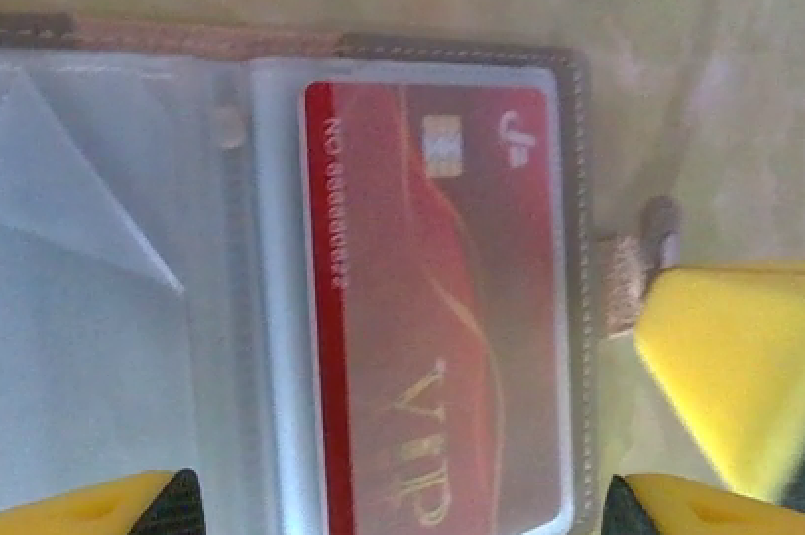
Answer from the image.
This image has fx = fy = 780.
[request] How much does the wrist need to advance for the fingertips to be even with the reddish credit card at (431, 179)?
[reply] 5.3 cm
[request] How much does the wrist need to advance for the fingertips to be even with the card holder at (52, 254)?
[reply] 2.0 cm
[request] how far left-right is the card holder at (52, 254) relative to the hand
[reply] 4.8 cm left
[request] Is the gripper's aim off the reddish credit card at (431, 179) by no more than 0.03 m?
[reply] yes
